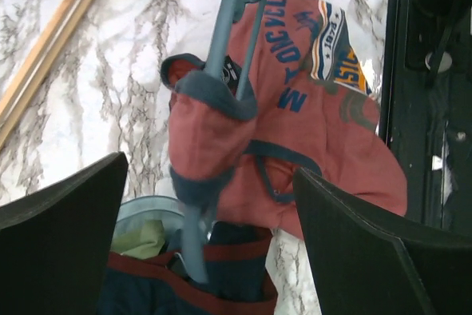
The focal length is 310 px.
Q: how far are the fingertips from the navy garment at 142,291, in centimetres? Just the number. 26
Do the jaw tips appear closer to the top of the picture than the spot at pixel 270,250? yes
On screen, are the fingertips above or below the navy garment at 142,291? above
